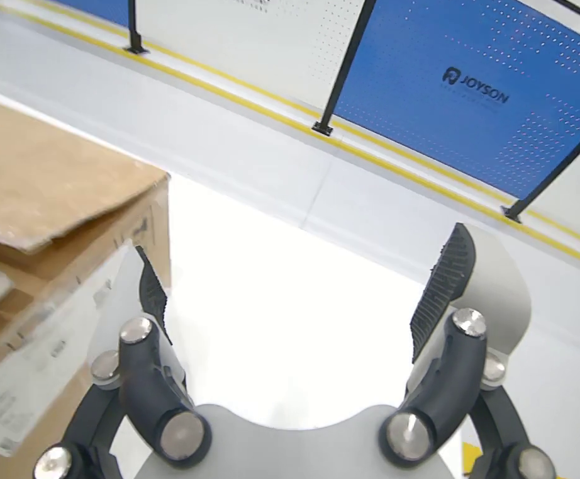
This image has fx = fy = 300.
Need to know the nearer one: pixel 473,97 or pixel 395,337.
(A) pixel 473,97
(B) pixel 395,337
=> B
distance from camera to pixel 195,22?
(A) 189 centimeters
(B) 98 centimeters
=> A
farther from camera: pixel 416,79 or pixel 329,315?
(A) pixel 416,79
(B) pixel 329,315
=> A
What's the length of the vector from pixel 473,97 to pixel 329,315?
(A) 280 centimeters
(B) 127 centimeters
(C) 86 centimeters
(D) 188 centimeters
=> D
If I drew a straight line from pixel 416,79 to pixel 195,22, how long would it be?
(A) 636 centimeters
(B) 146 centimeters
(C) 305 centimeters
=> B
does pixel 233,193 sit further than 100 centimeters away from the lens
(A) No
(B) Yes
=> B
